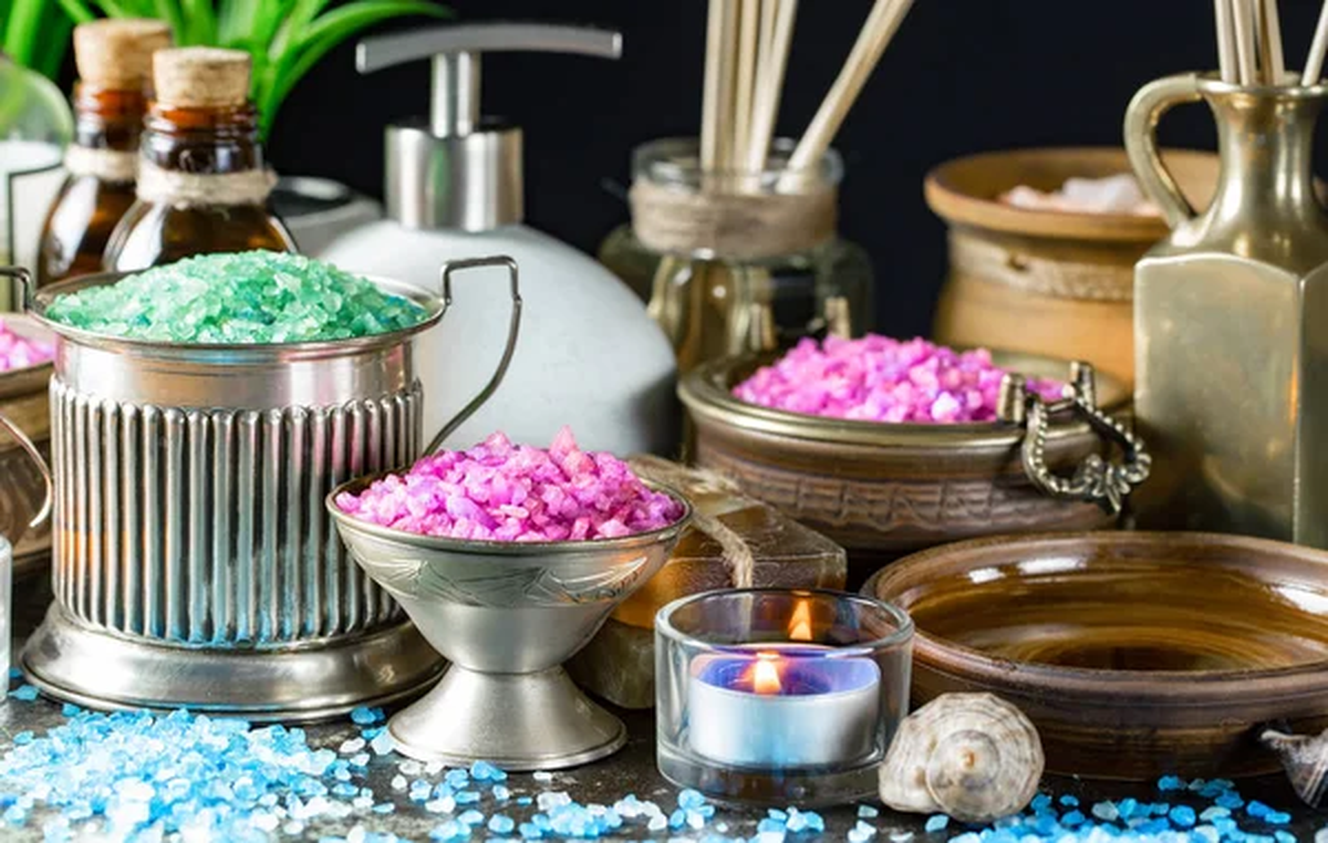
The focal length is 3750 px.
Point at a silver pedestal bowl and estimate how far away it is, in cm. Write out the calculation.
Pixel: (505, 636)
Opposite edges: (328, 498), (625, 733)
Span in pixels = √((625 − 328)² + (733 − 498)²) = 379 px
Physical span ≈ 8.1 cm
Depth = focal length × physical span / span in pixels = 3750 × 8.1 / 379 = 80.1 cm
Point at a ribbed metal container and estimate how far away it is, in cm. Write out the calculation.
Pixel: (222, 523)
Opposite edges: (209, 709), (235, 346)
Span in pixels = √((235 − 209)² + (709 − 346)²) = 364 px
Physical span ≈ 8.1 cm
Depth = focal length × physical span / span in pixels = 3750 × 8.1 / 364 = 83.4 cm
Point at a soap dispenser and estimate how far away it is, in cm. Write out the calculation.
Pixel: (558, 282)
Opposite edges: (403, 34), (603, 450)
Span in pixels = √((603 − 403)² + (450 − 34)²) = 462 px
Physical span ≈ 11.4 cm
Depth = focal length × physical span / span in pixels = 3750 × 11.4 / 462 = 92.5 cm
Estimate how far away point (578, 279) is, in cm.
94.4
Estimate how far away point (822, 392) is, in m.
0.919
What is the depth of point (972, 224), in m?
1.005
